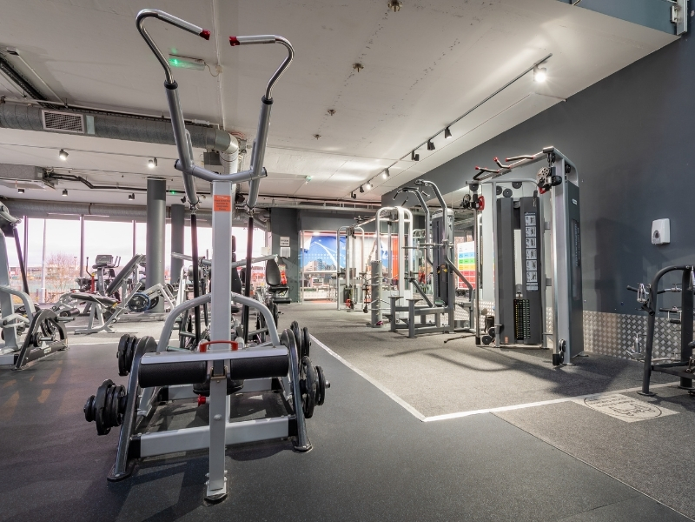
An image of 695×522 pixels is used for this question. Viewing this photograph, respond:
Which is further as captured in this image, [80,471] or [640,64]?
[640,64]

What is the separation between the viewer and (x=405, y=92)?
16.0 feet

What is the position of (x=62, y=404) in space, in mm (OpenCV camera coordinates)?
(-2112, 1057, 2584)

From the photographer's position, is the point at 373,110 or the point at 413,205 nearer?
the point at 373,110

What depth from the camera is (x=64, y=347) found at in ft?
14.7

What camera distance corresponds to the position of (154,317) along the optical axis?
25.5 feet

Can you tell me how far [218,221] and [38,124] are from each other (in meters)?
5.41

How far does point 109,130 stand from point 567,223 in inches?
247

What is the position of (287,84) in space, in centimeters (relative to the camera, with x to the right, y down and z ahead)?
(-80, -236, 468)

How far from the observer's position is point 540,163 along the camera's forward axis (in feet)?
17.6

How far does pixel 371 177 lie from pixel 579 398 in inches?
296

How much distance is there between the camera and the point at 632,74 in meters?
4.07

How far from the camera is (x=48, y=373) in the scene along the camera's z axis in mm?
3412

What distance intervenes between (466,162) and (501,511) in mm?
6793

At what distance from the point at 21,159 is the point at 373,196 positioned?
893 cm

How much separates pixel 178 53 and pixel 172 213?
8383mm

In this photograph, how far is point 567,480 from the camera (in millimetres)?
1562

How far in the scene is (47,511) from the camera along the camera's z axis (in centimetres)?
137

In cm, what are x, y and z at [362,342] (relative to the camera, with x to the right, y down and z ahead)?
(22, 117, 504)

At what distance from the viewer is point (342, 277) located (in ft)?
34.5

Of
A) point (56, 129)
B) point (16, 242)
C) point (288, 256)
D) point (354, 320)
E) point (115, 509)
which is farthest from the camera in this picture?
point (288, 256)

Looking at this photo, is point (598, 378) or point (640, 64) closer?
point (598, 378)

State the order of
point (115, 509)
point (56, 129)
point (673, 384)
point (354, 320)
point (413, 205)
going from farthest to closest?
point (413, 205), point (354, 320), point (56, 129), point (673, 384), point (115, 509)
